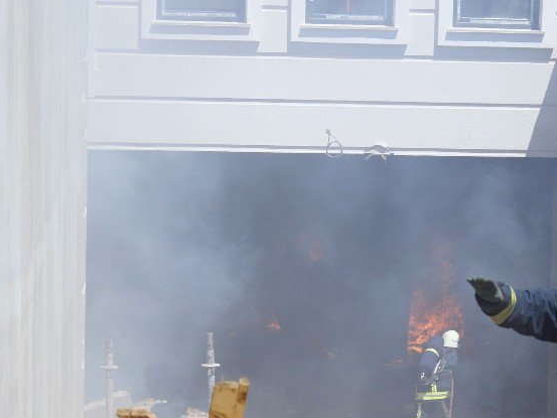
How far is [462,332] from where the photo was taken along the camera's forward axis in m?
27.4

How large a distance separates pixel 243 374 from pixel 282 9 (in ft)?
20.9

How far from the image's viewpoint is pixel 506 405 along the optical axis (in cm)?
2658

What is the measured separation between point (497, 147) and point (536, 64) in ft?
3.17

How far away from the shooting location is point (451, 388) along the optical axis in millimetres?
24325

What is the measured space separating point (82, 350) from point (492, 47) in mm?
7833

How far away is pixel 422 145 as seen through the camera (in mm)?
23160

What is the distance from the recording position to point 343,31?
22744mm

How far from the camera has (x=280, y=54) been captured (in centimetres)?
2275

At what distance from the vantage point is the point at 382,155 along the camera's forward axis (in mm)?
23027

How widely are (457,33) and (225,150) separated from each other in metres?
2.71

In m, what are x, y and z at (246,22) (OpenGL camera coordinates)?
(-0.33, 1.91, -22.56)

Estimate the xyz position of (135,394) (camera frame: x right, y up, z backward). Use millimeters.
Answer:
(-1741, -2255, -26773)

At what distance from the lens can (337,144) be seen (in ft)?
75.3

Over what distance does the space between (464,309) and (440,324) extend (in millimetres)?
373

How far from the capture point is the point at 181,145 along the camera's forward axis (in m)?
23.0

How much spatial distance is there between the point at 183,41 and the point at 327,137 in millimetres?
1813

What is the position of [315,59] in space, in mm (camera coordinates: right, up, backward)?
(387, 1545, -22824)
